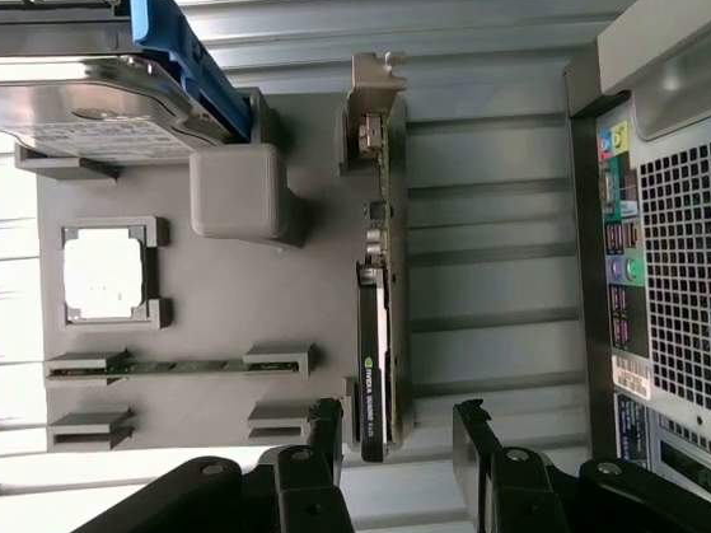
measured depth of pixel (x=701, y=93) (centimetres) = 19.4
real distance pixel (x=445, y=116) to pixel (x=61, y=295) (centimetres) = 25.1
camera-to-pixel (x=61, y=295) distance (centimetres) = 29.6
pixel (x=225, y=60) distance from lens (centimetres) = 30.5
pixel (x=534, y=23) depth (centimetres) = 29.9
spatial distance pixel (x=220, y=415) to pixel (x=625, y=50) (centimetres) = 28.7
